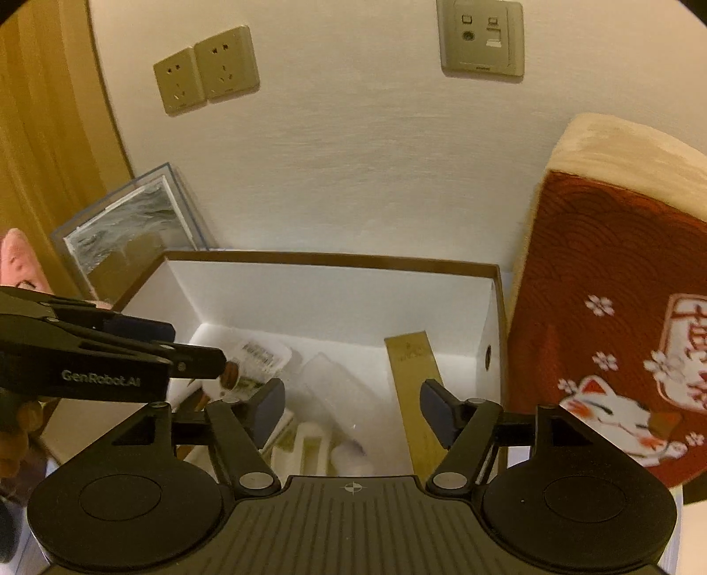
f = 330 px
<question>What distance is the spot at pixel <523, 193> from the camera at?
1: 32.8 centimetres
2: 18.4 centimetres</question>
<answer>1</answer>
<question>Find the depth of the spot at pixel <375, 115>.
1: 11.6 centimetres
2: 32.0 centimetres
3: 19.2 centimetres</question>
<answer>2</answer>
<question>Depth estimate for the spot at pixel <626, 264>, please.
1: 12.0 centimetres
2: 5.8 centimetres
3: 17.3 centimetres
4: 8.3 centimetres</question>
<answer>1</answer>
